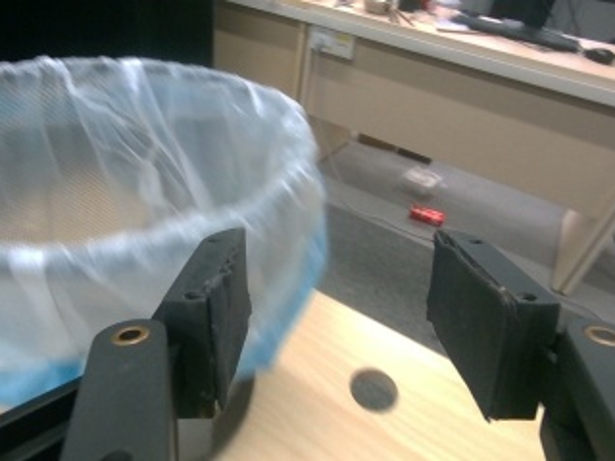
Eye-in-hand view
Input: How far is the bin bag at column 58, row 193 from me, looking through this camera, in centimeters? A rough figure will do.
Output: roughly 33 cm
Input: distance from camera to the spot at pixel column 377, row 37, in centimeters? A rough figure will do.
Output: roughly 138 cm
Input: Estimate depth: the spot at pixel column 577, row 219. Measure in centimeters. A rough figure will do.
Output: roughly 158 cm
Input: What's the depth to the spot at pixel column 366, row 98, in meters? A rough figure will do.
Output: roughly 1.55 m
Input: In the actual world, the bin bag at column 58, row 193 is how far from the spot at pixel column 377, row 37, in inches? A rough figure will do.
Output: roughly 51 in
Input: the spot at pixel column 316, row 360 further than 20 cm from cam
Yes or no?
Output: yes
